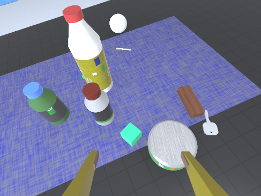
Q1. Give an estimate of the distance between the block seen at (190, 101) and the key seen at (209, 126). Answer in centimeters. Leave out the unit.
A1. 6.1

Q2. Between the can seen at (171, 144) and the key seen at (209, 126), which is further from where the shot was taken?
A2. key

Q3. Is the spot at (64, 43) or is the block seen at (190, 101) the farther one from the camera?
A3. spot at (64, 43)

